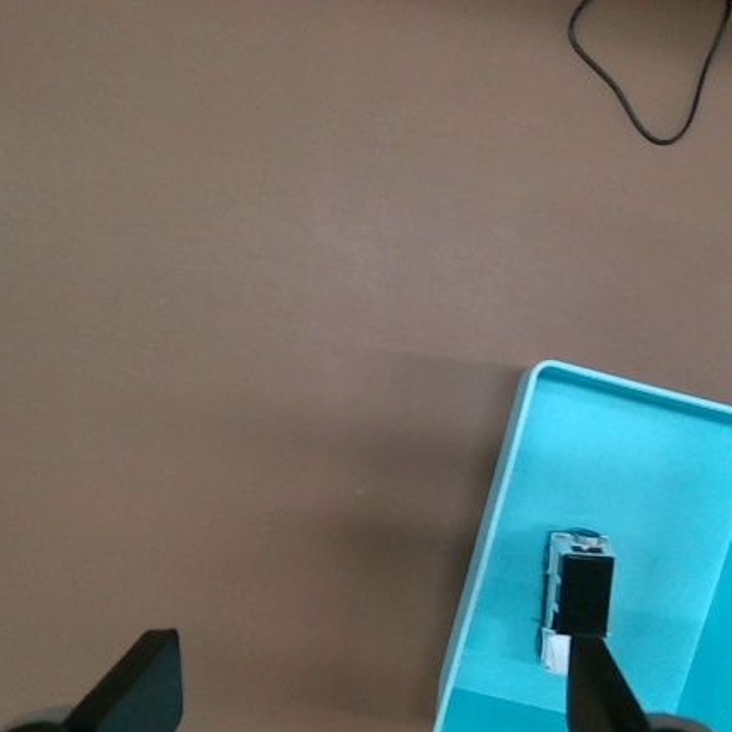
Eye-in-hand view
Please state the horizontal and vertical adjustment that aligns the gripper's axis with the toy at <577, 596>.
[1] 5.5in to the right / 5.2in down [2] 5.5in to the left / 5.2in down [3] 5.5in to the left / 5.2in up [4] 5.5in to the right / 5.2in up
[1] 5.5in to the right / 5.2in down

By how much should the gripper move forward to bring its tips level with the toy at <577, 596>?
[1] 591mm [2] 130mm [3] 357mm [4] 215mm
[3] 357mm

